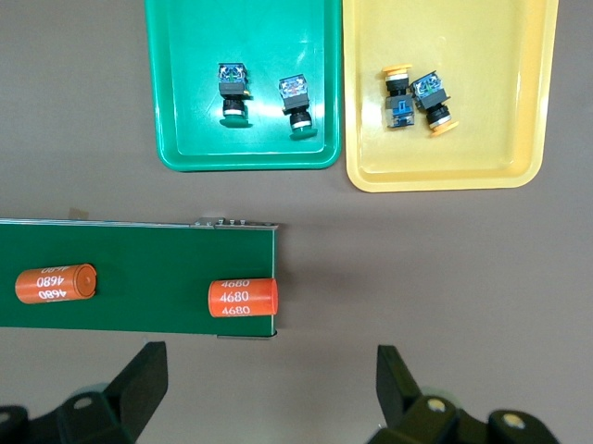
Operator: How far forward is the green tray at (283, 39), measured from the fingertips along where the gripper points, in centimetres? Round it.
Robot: 35
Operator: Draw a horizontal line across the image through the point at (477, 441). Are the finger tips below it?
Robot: no
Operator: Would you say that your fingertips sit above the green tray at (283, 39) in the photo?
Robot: no
